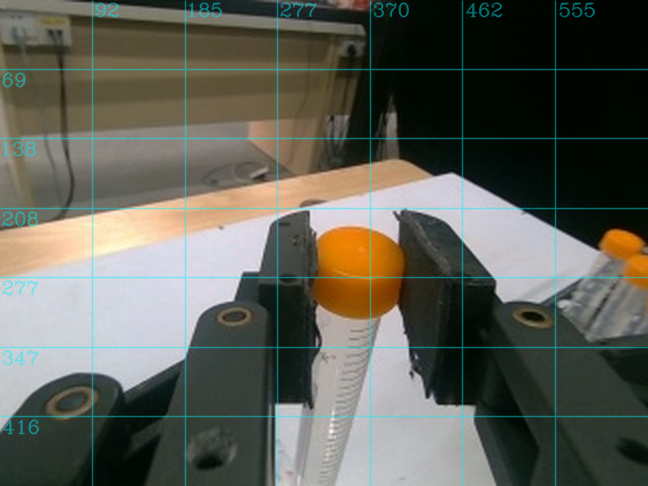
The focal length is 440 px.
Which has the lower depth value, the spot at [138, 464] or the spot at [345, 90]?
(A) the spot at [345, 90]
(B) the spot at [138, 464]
B
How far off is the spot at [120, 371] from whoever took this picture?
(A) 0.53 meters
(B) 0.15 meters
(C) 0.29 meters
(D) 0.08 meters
C
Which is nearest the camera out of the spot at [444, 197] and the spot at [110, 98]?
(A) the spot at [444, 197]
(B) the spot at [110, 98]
A
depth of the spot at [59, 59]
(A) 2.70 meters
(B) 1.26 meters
B
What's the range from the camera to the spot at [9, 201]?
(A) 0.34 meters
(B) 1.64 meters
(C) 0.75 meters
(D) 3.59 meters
B
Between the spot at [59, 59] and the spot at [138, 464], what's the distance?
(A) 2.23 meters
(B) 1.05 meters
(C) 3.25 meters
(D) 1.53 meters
D
